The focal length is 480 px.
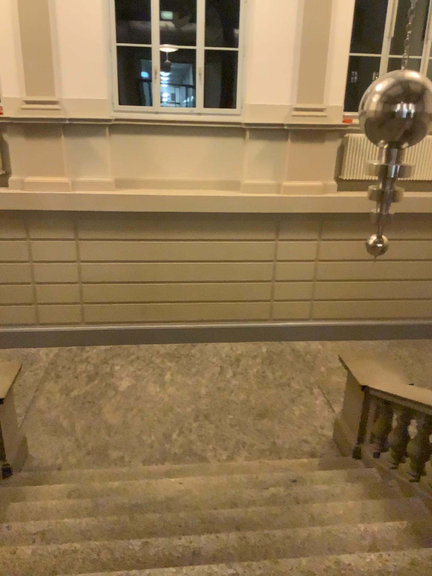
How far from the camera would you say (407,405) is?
3709 millimetres

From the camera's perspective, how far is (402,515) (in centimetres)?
319

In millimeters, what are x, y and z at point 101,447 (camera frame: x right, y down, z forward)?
(-1123, 1639, 4695)

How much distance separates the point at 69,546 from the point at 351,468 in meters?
2.42

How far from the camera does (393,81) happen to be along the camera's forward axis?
3555mm

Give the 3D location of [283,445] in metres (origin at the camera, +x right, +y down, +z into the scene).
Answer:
(0.68, 1.64, 4.76)

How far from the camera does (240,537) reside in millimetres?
2885

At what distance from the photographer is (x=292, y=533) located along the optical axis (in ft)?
9.53

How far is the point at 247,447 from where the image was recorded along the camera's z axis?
4691mm

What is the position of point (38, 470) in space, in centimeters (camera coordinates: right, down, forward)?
(-153, 164, 413)

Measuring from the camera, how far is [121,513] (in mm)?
3273

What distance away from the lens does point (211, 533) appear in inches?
116

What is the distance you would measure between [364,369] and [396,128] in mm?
2103

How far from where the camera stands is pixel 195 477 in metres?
3.94
